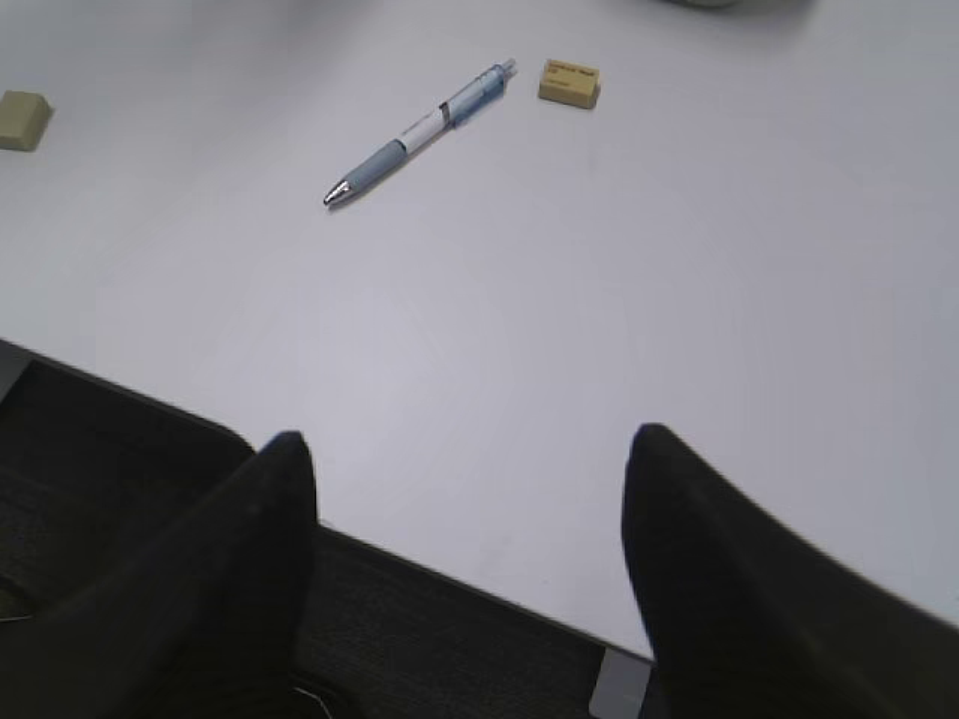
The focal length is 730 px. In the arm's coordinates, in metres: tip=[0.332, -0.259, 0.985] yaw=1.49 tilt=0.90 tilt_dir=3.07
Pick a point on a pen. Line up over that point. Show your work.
Pen: pixel (487, 86)
Spot straight below the gripper: (475, 684)
Error right in the image ≈ 0.012 m
Error up in the image ≈ 0.288 m
Image right, in the arm's axes = (cos(yaw), sin(yaw)) = (cos(1.49), sin(1.49)) = (0.081, 0.997)
Image up, in the arm's axes = (-sin(yaw), cos(yaw)) = (-0.997, 0.081)
Move = error right × image right + error up × image up = 0.012 × (0.081, 0.997) + 0.288 × (-0.997, 0.081) = (-0.286, 0.035) m
New position = tip + move = (0.332, -0.259) + (-0.286, 0.035) = (0.046, -0.224) m
Distance to move = √((-0.286)² + 0.035²) = 0.288 m
Already lined up (within 0.02 m)? 0.288 ≥ 0.02, so no
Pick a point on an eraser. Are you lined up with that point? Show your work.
Eraser: pixel (567, 83)
Spot straight below the gripper: (475, 684)
Error right in the image ≈ 0.058 m
Error up in the image ≈ 0.288 m
Image right, in the arm's axes = (cos(yaw), sin(yaw)) = (cos(1.49), sin(1.49)) = (0.081, 0.997)
Image up, in the arm's axes = (-sin(yaw), cos(yaw)) = (-0.997, 0.081)
Move = error right × image right + error up × image up = 0.058 × (0.081, 0.997) + 0.288 × (-0.997, 0.081) = (-0.282, 0.081) m
New position = tip + move = (0.332, -0.259) + (-0.282, 0.081) = (0.050, -0.178) m
Distance to move = √((-0.282)² + 0.081²) = 0.293 m
Lined up (within 0.02 m)? 0.293 ≥ 0.02, so no
